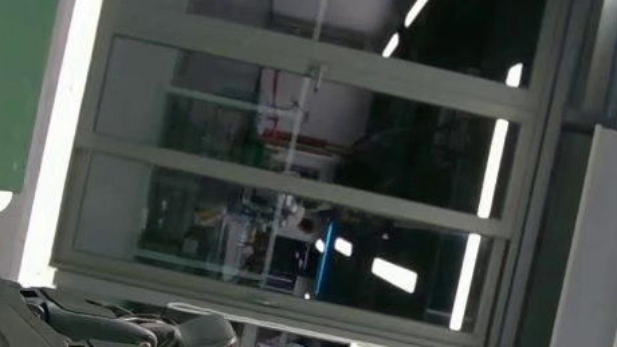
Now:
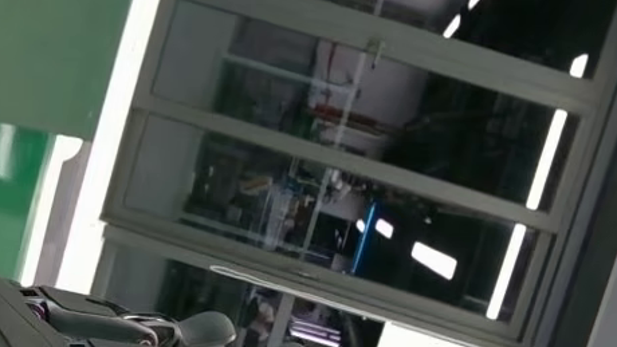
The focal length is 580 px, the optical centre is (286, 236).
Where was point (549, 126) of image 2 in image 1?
[492, 136]
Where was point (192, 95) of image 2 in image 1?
[137, 131]
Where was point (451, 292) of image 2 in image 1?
[414, 307]
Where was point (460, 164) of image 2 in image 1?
[410, 179]
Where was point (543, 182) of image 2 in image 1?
[492, 191]
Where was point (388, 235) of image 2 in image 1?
[348, 253]
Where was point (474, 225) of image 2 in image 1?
[430, 238]
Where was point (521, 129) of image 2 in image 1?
[465, 141]
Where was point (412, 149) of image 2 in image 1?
[362, 168]
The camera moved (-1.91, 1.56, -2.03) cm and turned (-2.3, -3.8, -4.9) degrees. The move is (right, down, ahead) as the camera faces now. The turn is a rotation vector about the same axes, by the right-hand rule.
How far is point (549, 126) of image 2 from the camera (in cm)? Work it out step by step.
Match in image 1: (492, 136)
Lens distortion: small
Without the rotation = (492, 136) rotated by (2.3, 3.8, 4.9) degrees = (547, 129)
Parallax in y = 129 - 126 = 3 px, too small to triangulate
Depth ≈ 228.0 cm
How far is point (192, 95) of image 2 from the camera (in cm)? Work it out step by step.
Match in image 1: (137, 131)
Lens distortion: small
Without the rotation = (137, 131) rotated by (2.3, 3.8, 4.9) degrees = (187, 98)
Parallax in x = 187 - 192 = -5 px, too small to triangulate
Depth ≈ 231.4 cm
